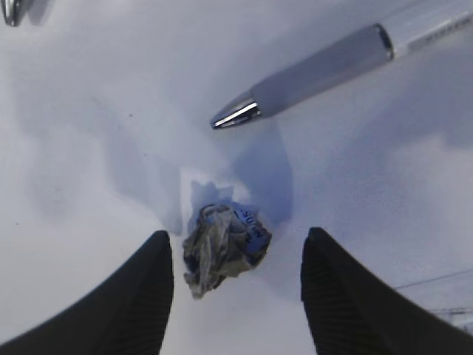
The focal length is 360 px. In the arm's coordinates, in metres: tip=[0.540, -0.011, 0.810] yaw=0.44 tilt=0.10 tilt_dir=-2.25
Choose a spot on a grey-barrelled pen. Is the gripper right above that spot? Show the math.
Grey-barrelled pen: pixel (427, 21)
Where the gripper would land: (234, 235)
Error right in the image ≈ 0.051 m
Error up in the image ≈ 0.067 m
Image right, in the arm's axes = (cos(yaw), sin(yaw)) = (cos(0.44), sin(0.44)) = (0.905, 0.426)
Image up, in the arm's axes = (-sin(yaw), cos(yaw)) = (-0.426, 0.905)
Move = error right * image right + error up * image up = 0.051 * (0.905, 0.426) + 0.067 * (-0.426, 0.905) = (0.018, 0.082) m
New position = tip + move = (0.540, -0.011) + (0.018, 0.082) = (0.558, 0.071) m
Distance to move = sqrt(0.018^2 + 0.082^2) = 0.084 m
Lined up (within 0.02 m)? 0.084 >= 0.02, so no
